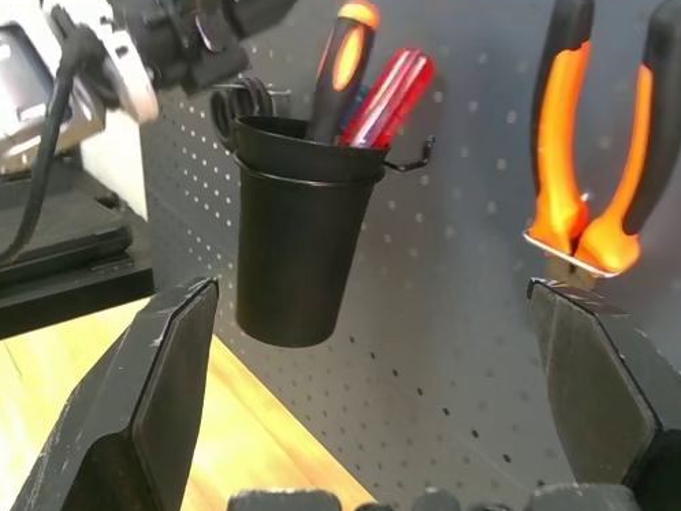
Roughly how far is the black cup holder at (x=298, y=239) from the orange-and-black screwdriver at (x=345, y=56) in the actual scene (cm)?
Best guess: 9.2 cm.

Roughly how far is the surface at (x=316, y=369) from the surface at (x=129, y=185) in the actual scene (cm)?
Best guess: 87.6 cm.

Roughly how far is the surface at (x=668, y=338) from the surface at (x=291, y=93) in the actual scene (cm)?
Best guess: 29.6 cm.

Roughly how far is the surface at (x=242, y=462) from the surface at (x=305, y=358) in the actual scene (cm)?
Best guess: 10.8 cm.

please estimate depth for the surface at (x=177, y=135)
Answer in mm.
It's about 592 mm away.

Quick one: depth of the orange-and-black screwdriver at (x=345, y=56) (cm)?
Depth: 25.7 cm.

